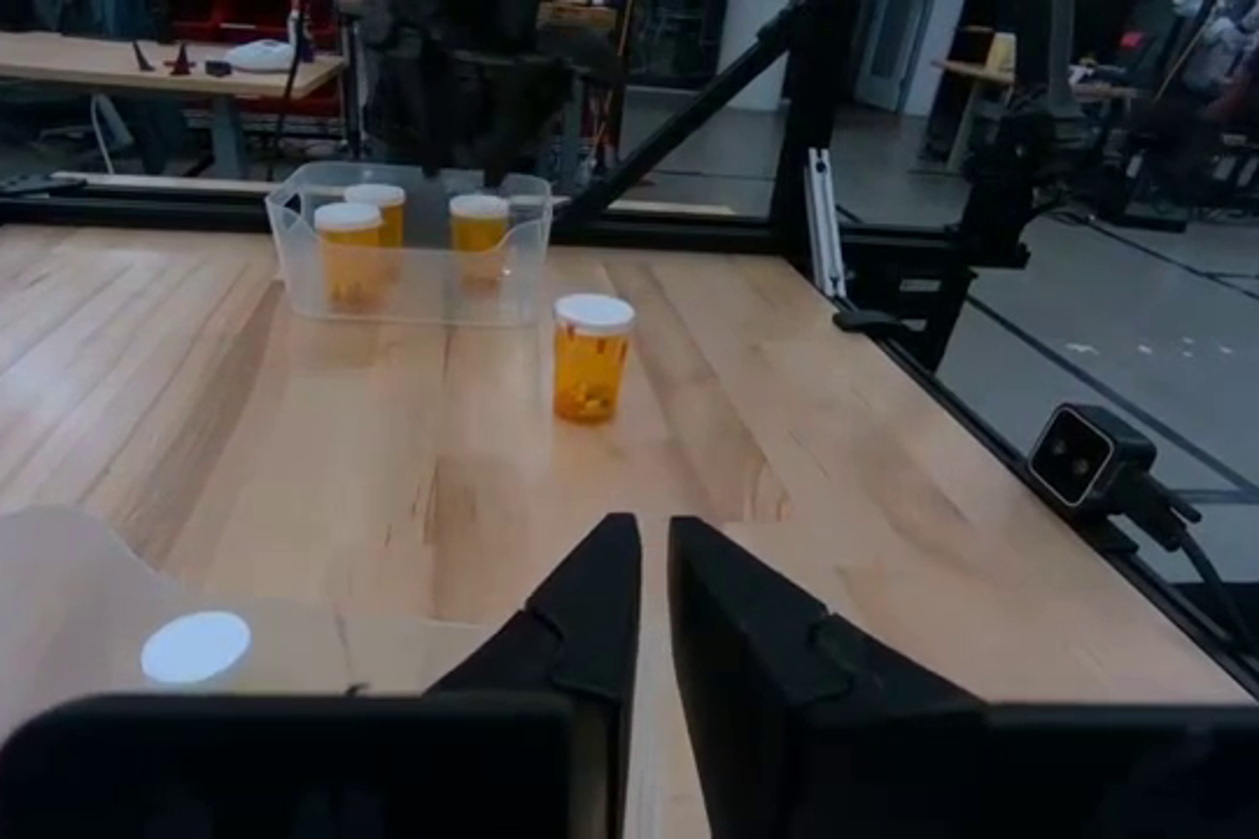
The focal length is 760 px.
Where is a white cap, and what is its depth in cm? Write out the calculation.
Location: (598, 313)
Edge pixels: (556, 314), (632, 314)
Span in pixels = 632 - 556 = 76 px
Real span ≈ 4.4 cm
Depth = focal length · real span / span in pixels = 760 · 4.4 / 76 = 44.0 cm
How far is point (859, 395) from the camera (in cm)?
52.3
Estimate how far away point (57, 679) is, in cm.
26.6
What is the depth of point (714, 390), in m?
0.511
